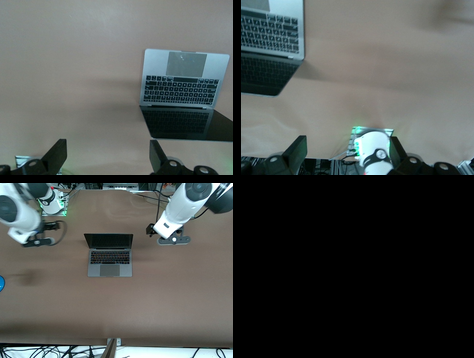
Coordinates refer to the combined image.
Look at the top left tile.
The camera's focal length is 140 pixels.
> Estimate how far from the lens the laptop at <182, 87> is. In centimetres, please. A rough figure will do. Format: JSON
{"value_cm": 52}
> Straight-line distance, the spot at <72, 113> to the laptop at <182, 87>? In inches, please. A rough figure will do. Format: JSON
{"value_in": 17}
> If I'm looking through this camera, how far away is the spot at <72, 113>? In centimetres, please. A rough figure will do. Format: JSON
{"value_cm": 55}
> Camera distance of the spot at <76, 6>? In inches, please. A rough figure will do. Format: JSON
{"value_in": 17}
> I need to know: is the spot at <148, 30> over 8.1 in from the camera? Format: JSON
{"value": true}
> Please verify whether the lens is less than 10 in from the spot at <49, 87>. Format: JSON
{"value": false}
